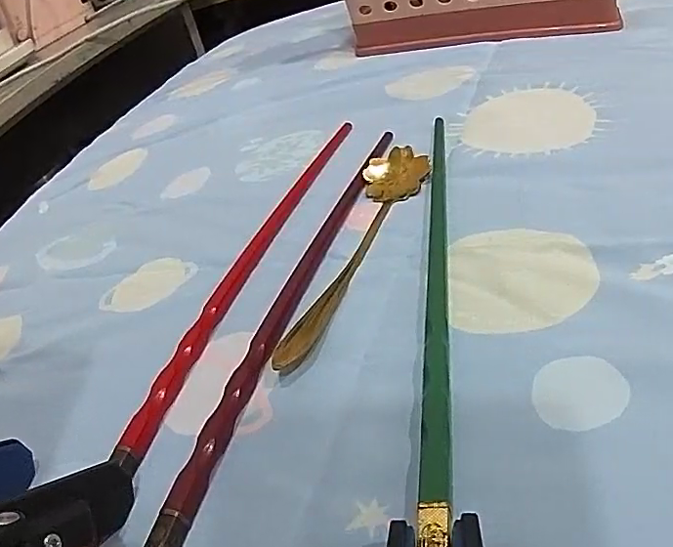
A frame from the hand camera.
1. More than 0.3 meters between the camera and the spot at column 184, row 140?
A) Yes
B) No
A) Yes
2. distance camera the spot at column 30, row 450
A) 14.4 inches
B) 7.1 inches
B) 7.1 inches
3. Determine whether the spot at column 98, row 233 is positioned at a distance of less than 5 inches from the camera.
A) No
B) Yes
A) No
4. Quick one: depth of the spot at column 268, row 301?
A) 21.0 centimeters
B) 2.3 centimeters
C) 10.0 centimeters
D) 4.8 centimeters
A) 21.0 centimeters
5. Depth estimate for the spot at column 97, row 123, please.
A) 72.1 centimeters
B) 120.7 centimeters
A) 72.1 centimeters
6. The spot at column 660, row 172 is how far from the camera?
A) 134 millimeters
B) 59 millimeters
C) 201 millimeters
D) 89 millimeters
C) 201 millimeters
